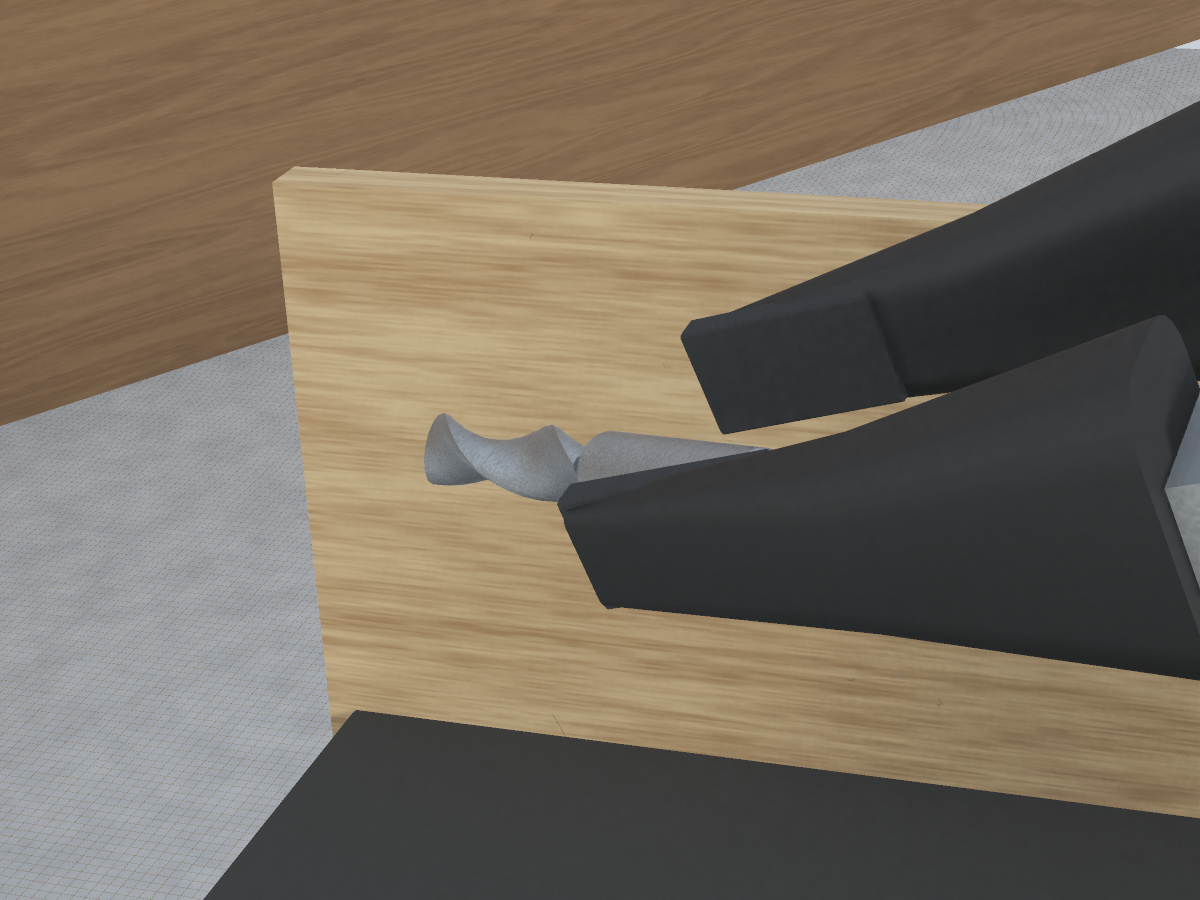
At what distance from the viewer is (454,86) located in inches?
139.92

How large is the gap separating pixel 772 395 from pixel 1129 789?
545 millimetres

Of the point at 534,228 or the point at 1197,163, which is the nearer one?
the point at 1197,163

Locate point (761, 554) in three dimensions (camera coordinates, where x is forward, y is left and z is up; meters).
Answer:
(0.332, -0.022, -0.014)

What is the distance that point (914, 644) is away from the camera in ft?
2.953

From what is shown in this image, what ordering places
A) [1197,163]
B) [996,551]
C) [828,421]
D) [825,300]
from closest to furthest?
[996,551] → [1197,163] → [825,300] → [828,421]

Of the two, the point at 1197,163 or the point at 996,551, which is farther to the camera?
the point at 1197,163

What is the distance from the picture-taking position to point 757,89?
3.961 metres

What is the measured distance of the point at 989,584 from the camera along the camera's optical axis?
31.0 cm

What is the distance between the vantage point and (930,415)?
31.6 cm

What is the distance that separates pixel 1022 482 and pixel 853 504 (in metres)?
0.027

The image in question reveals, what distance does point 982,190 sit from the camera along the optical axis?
3.925 meters

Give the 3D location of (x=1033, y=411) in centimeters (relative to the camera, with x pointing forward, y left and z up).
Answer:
(29.8, -5.4, 0.5)

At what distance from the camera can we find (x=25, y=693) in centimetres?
255.4

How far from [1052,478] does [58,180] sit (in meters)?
3.003

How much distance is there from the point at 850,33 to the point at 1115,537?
12.651ft

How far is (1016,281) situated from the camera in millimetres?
370

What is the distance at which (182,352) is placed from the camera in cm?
337.9

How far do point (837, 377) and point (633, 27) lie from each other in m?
3.419

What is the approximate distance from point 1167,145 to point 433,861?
58.8cm

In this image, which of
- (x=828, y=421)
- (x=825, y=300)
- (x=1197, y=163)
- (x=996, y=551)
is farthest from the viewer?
(x=828, y=421)

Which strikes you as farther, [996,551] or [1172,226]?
[1172,226]

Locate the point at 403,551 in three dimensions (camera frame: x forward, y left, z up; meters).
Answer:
(0.956, 0.078, -0.040)
